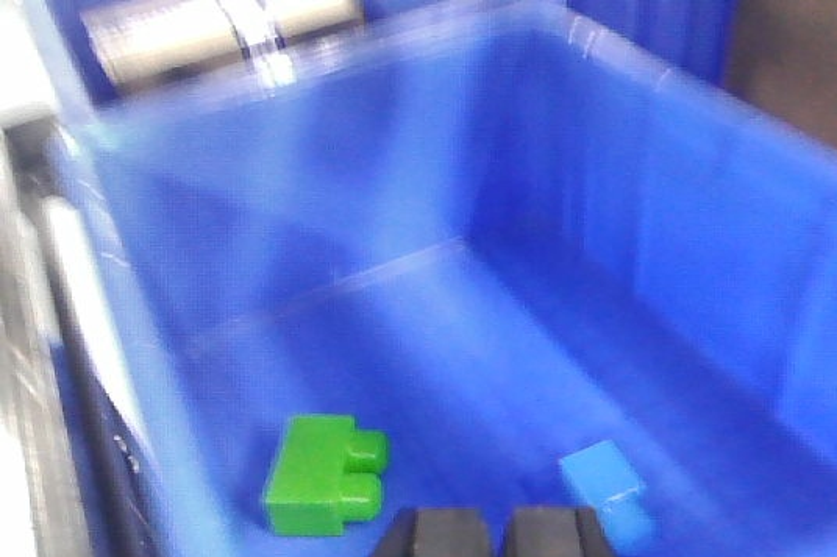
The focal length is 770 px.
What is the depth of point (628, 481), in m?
0.391
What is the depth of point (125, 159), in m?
0.444
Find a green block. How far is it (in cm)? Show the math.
Pixel: (324, 484)
Opposite edges: (322, 533), (329, 415)
Apparent size = √((329 − 322)² + (533 − 415)²) = 118 px
Real size ≈ 6.7 cm
Distance from the camera = focal length × real size / apparent size = 770 × 6.7 / 118 = 43.7 cm
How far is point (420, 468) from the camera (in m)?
0.439
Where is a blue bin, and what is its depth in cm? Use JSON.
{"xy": [497, 241], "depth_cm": 59.0}
